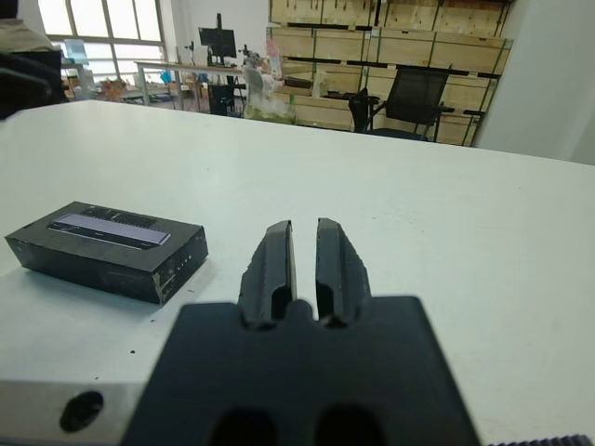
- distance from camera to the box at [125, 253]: 17.0 cm.
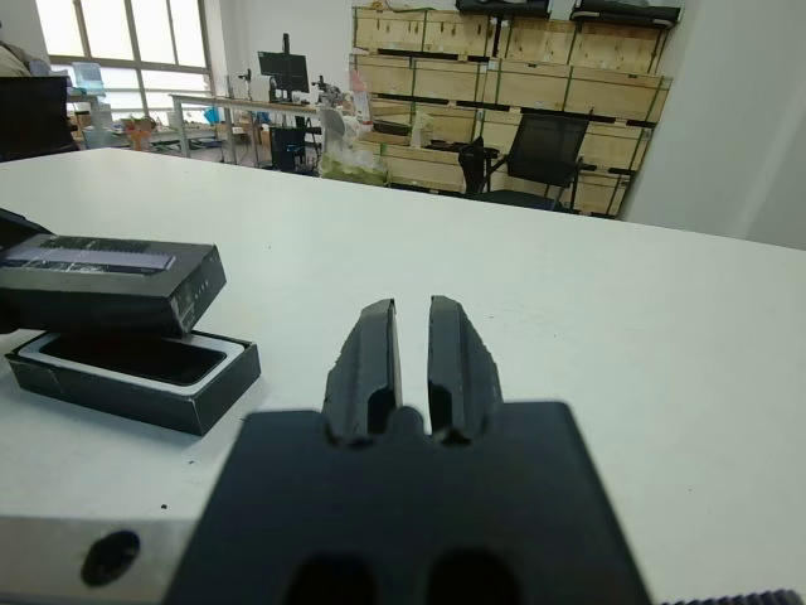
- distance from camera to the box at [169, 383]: 16.6 cm.
